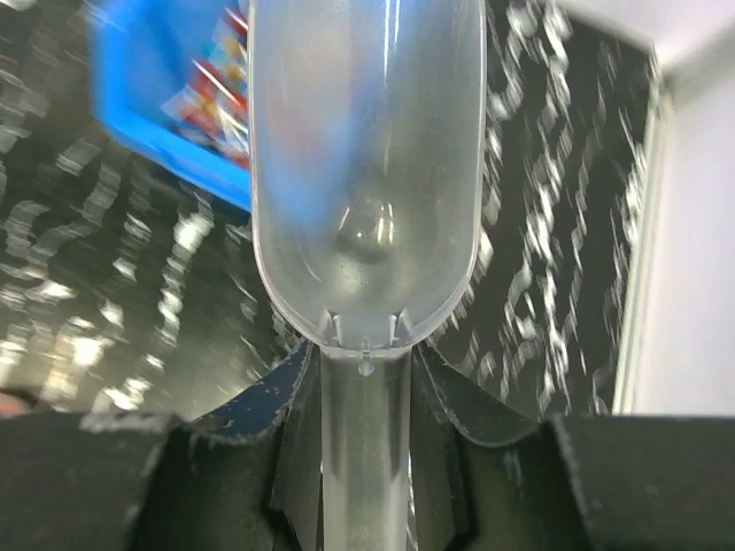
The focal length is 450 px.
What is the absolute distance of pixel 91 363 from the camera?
31.1cm

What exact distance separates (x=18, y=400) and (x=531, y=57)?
0.51 metres

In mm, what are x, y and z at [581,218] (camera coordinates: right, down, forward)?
(197, -58, 421)

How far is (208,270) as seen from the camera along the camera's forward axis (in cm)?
34.0

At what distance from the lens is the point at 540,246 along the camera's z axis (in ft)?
1.33

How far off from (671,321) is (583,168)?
0.16m

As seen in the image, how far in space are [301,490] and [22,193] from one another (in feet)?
1.15

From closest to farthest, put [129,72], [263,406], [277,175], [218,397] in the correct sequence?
1. [263,406]
2. [277,175]
3. [129,72]
4. [218,397]

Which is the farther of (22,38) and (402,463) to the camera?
(22,38)

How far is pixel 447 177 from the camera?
12.1cm

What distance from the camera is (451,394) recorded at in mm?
90

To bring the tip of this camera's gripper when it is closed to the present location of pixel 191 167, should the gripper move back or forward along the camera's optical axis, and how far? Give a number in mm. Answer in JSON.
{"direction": "forward", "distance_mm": 156}

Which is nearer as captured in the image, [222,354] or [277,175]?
[277,175]

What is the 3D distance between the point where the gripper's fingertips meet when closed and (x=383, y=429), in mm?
39

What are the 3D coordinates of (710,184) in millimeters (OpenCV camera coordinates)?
(320, -91, 420)

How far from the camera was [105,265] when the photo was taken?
324 mm

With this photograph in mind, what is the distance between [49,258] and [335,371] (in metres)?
0.30

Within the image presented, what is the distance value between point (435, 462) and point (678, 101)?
57.3 cm

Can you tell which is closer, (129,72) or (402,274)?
(402,274)

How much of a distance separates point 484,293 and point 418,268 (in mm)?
280

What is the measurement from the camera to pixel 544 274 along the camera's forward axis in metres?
0.40

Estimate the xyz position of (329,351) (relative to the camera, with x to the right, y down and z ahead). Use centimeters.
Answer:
(-1.1, 1.8, 11.5)

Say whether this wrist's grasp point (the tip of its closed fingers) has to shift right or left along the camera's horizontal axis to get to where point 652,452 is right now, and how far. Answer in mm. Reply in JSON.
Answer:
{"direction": "right", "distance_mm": 22}

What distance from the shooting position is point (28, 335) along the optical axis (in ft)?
1.00

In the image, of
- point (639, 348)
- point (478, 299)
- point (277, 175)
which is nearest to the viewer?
point (277, 175)

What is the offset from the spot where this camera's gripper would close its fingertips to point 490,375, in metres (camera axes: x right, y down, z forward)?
(0.101, 0.060, 0.225)

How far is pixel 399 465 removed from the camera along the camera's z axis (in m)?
0.12
